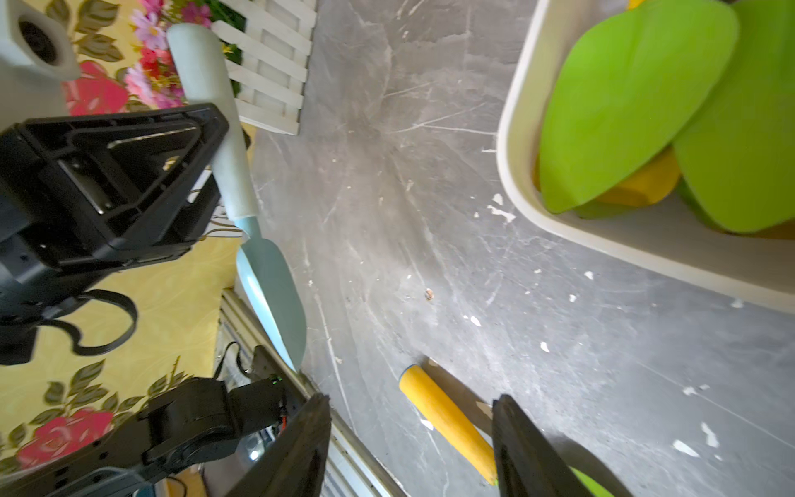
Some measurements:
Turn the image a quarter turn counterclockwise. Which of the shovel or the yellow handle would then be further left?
The shovel
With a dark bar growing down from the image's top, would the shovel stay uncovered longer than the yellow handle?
No
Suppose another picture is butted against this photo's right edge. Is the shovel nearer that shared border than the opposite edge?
No
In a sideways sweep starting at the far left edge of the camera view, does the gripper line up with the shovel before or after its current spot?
Before
